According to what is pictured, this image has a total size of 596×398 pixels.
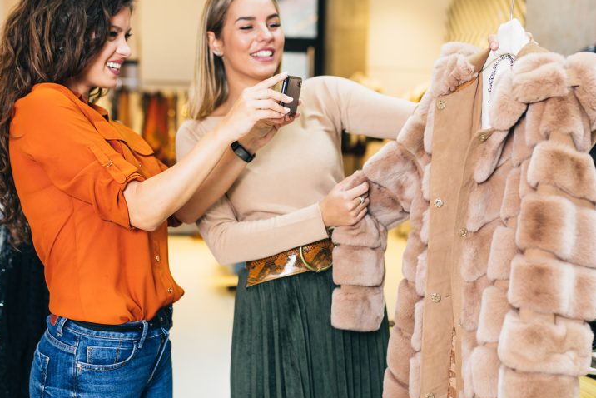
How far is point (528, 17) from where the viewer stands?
13.2 feet

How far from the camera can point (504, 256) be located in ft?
3.95

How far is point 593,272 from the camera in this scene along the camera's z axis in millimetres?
1105

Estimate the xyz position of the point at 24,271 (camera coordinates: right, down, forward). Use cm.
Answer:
(-94, 25, 214)

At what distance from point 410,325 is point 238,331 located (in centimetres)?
47

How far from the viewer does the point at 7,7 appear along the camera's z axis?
1076 cm

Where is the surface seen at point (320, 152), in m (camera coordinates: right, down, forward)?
(0.06, -0.13, 1.70)

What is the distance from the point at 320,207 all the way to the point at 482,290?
17.8 inches

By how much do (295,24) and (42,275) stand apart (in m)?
6.84

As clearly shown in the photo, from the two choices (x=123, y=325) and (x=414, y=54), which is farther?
(x=414, y=54)

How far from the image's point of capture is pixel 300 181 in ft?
5.51

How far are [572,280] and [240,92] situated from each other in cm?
105

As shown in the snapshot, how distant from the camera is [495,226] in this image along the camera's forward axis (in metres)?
1.28

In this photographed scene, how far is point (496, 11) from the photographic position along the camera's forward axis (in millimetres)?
7126

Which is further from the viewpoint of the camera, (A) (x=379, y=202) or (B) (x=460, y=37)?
(B) (x=460, y=37)

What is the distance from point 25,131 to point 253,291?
0.71m

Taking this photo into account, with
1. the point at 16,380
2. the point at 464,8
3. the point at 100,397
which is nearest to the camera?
the point at 100,397

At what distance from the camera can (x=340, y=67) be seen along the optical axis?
25.3 ft

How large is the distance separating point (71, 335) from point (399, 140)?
2.83ft

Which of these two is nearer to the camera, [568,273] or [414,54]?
[568,273]

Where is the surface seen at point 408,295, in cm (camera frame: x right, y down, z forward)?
(26, 23, 149)

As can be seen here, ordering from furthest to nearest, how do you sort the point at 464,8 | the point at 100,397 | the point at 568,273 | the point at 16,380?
the point at 464,8 → the point at 16,380 → the point at 100,397 → the point at 568,273

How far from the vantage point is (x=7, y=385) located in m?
2.15
